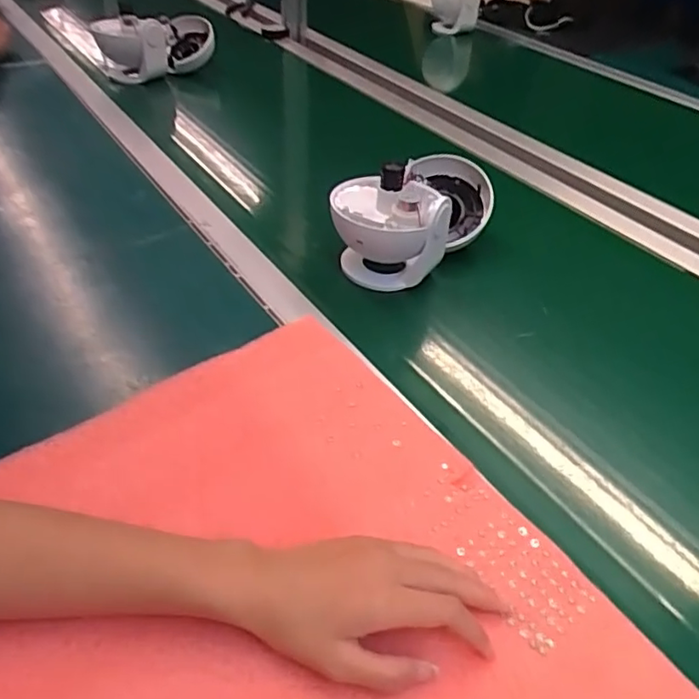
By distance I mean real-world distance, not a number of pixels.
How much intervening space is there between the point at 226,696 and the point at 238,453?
17.0 centimetres

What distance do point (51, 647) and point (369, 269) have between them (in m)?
0.437

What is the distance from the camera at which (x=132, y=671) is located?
32.5cm

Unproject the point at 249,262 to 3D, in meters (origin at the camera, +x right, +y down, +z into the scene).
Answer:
(-0.105, -0.092, 0.638)

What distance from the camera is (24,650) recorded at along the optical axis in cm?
33.4

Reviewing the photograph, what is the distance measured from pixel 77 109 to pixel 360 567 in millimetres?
878

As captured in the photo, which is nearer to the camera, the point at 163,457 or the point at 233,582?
the point at 233,582

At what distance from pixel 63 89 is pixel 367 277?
0.686 m

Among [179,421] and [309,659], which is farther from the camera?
[179,421]

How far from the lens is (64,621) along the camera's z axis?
0.343m

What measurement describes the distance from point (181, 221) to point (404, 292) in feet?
0.910

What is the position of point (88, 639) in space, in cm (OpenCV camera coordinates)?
(-14.7, 16.3, 33.8)

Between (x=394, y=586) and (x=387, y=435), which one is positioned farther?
(x=387, y=435)

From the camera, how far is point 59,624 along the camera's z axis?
343mm

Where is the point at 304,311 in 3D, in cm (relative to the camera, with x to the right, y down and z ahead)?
(-4.3, -3.6, 57.5)

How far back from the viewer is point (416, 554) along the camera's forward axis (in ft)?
1.158

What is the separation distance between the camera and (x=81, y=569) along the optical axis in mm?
335

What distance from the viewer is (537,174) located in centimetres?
85.8

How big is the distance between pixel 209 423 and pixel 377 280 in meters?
0.248

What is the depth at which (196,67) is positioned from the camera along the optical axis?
43.36 inches

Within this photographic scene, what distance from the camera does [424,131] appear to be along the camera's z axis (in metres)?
1.026

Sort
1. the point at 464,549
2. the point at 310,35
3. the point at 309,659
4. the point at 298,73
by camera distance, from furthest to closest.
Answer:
1. the point at 310,35
2. the point at 298,73
3. the point at 464,549
4. the point at 309,659

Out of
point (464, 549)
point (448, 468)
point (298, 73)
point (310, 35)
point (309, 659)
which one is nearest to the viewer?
point (309, 659)
